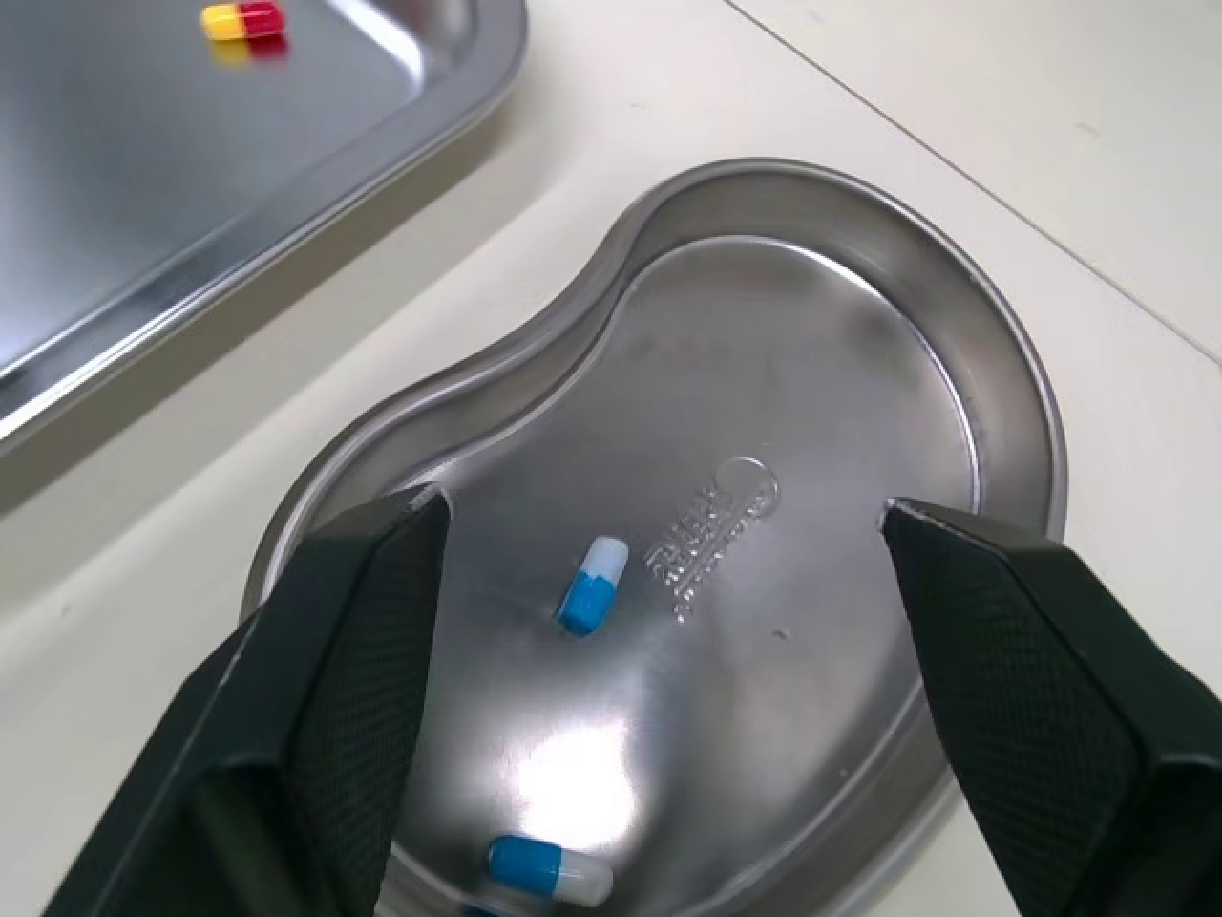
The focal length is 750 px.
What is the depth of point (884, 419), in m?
0.18
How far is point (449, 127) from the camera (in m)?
0.16
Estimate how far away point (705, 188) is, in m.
0.18
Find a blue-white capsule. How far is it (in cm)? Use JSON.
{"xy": [537, 868], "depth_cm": 12.0}
